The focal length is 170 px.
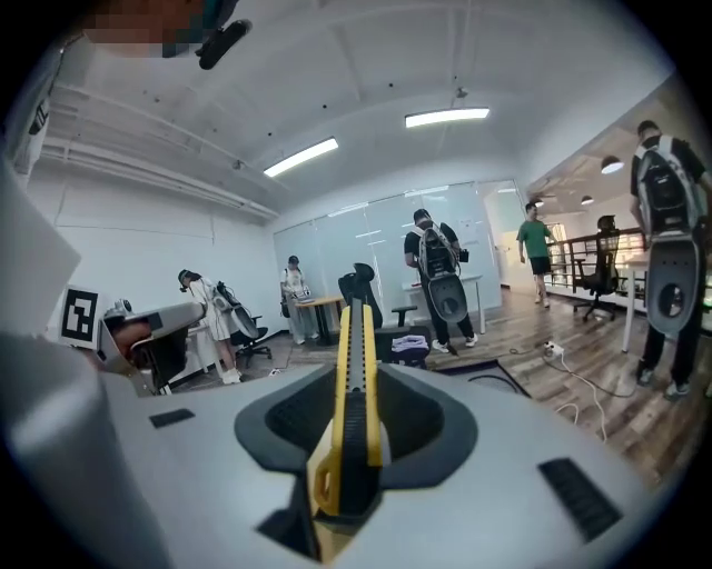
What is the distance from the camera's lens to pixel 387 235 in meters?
2.86

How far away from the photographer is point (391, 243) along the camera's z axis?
2863mm

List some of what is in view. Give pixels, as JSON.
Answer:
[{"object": "utility knife", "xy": [354, 367]}]

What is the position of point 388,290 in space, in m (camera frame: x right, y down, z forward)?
(0.570, 0.140, 2.943)

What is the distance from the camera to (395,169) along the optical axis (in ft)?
8.91

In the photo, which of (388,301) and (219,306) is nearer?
(219,306)

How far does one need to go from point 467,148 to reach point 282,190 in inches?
154.30

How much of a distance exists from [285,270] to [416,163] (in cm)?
307.1

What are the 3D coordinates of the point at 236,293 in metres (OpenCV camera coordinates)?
(-2.102, 0.196, 2.574)

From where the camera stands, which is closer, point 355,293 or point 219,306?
point 355,293

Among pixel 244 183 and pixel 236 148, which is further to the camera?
pixel 244 183

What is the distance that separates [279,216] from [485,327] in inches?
167.93

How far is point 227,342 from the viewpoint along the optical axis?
67.44 inches

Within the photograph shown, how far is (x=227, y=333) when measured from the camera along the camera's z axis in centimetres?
164.7

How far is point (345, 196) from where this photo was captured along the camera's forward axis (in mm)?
2997

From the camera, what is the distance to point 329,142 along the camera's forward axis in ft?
5.80

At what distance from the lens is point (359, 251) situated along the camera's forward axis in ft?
9.89

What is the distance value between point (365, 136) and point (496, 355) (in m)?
3.70
